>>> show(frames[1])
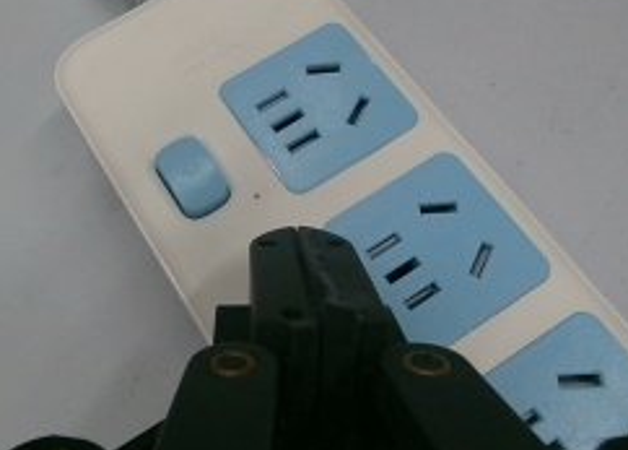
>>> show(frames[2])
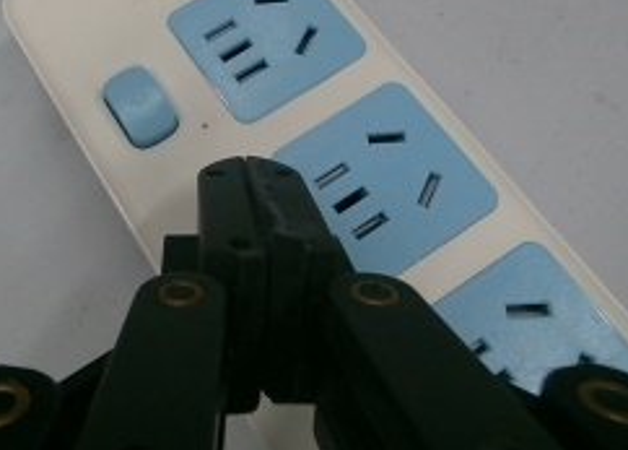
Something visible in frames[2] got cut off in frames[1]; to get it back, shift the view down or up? down
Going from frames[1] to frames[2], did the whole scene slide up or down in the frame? up
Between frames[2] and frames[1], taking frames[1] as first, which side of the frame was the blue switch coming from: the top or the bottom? the bottom
